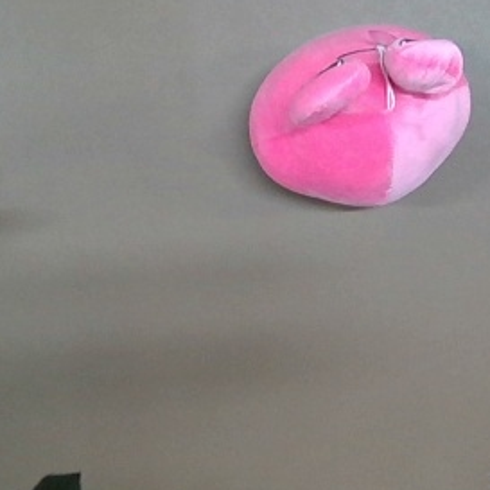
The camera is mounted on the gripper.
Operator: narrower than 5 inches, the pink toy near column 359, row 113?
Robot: nope
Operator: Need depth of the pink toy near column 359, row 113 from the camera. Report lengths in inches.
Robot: 21.7 inches
